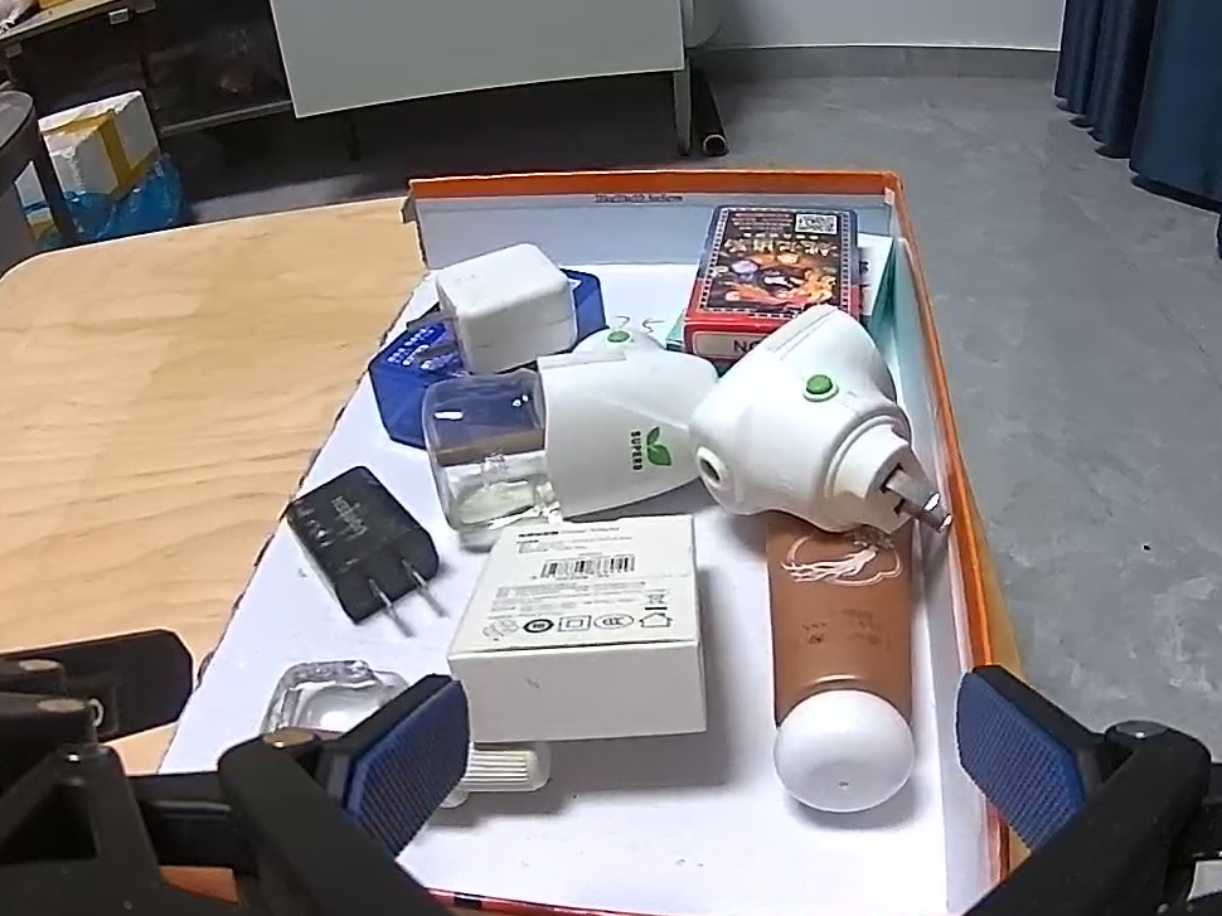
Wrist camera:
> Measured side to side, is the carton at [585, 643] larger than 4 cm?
Yes.
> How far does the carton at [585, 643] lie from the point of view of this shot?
21.0 cm.
